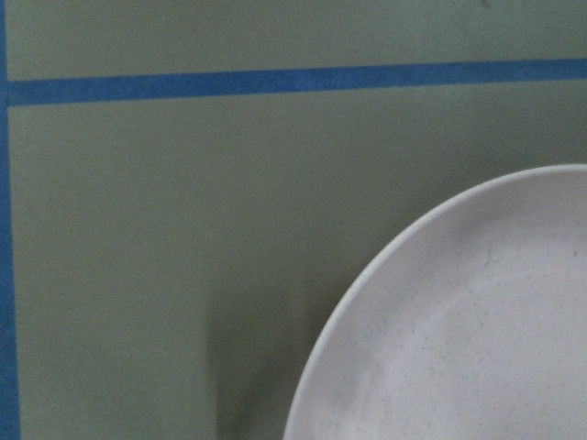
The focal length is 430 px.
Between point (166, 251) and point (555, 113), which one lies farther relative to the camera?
point (555, 113)

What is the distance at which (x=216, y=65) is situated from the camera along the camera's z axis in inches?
6.77

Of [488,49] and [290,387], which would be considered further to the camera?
[488,49]

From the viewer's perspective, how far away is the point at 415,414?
0.156m

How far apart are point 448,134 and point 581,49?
7.8cm

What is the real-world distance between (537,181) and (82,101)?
0.567 feet

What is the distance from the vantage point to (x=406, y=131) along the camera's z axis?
0.179m

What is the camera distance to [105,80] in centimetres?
16.6

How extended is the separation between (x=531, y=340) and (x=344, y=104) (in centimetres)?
11.9

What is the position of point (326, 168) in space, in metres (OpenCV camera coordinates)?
(0.013, -0.022, 0.173)

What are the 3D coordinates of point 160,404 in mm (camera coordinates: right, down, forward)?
(-50, 68, 158)

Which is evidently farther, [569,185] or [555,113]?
[555,113]

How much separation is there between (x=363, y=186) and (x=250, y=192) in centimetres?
4.6

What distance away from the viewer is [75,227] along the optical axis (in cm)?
16.0

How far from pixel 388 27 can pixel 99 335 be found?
170 millimetres

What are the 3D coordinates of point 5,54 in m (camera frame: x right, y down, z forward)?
(-0.110, -0.065, 0.163)

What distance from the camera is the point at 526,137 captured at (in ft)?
0.607

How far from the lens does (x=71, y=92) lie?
16.4cm

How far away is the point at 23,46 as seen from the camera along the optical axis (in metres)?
0.164

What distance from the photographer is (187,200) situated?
6.52 inches

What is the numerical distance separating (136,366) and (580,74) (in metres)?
0.225
